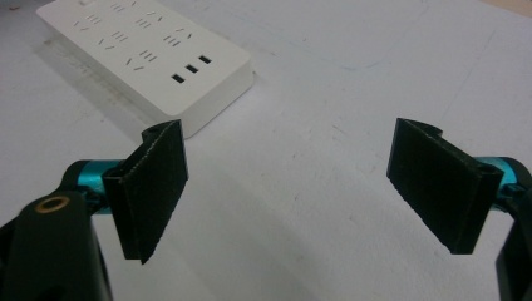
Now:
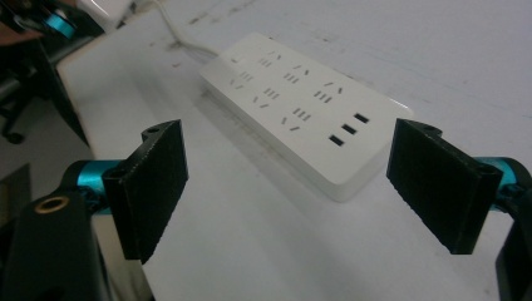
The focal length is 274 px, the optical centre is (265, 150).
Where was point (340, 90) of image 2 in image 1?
[189, 36]
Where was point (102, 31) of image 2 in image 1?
out of view
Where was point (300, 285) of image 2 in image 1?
hidden
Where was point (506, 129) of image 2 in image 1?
[327, 77]
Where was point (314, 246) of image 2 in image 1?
hidden
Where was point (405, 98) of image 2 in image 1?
[255, 51]
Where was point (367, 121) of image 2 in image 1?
[209, 61]
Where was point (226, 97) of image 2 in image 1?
[67, 38]
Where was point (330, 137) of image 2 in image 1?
[173, 76]
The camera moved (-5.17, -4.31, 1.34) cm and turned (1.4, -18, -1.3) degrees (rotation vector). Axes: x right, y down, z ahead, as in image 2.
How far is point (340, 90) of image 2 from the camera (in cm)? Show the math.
Same point in image 1: (189, 36)
Lens distortion: small
Corrected for the turn = (189, 36) rotated by (-1.4, 18, 1.3) degrees = (280, 47)
Parallax in x = 280 - 340 = -60 px
Pixels from centre = 280 - 265 = 15 px
Depth = (focal length * move right - pixels from centre * move ahead) / parallax = (274 * (-5.17) - 15 * 1.34) / (-60) = (-1416.58 - 20.1) / (-60) = -1436.68 / (-60) = 23.9 cm
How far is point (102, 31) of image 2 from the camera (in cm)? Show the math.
Same point in image 1: out of view, so can't triangulate
Estimated depth ≈ 21.1 cm
